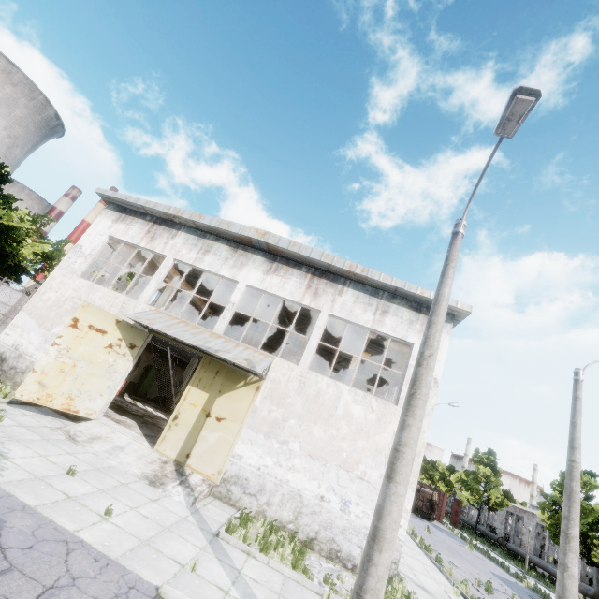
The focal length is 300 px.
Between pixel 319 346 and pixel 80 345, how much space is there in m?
18.6

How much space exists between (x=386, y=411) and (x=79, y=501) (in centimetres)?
946

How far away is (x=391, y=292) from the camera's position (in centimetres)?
1339

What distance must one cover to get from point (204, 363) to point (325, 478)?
21.0 feet

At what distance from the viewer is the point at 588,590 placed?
71.2ft

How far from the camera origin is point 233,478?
35.3 ft

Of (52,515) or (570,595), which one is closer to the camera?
(52,515)

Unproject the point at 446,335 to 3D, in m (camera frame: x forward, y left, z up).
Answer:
(12.43, -6.12, -1.50)

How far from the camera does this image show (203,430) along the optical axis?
11.5 meters

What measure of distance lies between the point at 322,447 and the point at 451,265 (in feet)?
26.3

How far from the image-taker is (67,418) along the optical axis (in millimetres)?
11984

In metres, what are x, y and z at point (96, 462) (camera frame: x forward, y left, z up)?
(9.13, 6.18, -4.98)

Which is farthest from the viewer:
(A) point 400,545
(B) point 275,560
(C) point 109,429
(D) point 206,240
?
(D) point 206,240

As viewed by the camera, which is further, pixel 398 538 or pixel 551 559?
pixel 551 559

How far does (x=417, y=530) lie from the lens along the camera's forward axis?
2283 cm

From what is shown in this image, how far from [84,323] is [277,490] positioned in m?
9.53

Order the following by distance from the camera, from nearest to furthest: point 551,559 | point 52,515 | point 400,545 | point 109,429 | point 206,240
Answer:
point 52,515 < point 400,545 < point 109,429 < point 206,240 < point 551,559

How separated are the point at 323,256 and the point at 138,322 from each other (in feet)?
26.9

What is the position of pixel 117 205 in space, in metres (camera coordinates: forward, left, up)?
(16.53, 10.05, 5.19)

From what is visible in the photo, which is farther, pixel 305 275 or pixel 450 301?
pixel 305 275

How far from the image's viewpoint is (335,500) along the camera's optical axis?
1031 centimetres

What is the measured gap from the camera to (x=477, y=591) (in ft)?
45.0

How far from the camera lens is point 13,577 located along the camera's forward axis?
164 inches
